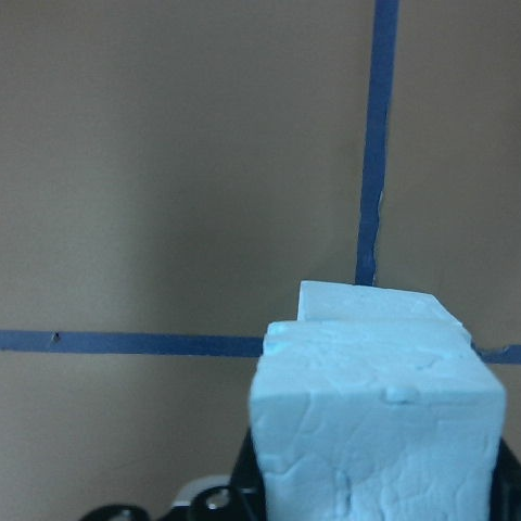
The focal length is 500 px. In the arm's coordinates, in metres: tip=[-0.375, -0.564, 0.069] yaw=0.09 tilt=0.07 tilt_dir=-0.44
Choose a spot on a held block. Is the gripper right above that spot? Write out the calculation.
Held block: pixel (377, 424)
Where the gripper would land: (369, 443)
Error right in the image ~ -0.002 m
Error up in the image ~ 0.022 m
Image right, in the arm's axes = (cos(yaw), sin(yaw)) = (cos(0.09), sin(0.09)) = (0.996, 0.090)
Image up, in the arm's axes = (-sin(yaw), cos(yaw)) = (-0.090, 0.996)
Move = error right * image right + error up * image up = -0.002 * (0.996, 0.090) + 0.022 * (-0.090, 0.996) = (-0.004, 0.022) m
Goal = tip + move = (-0.375, -0.564) + (-0.004, 0.022) = (-0.379, -0.542) m
Length of the move = sqrt((-0.004)**2 + 0.022**2) = 0.022 m
Lined up (within 0.02 m)? 0.022 >= 0.02, so no
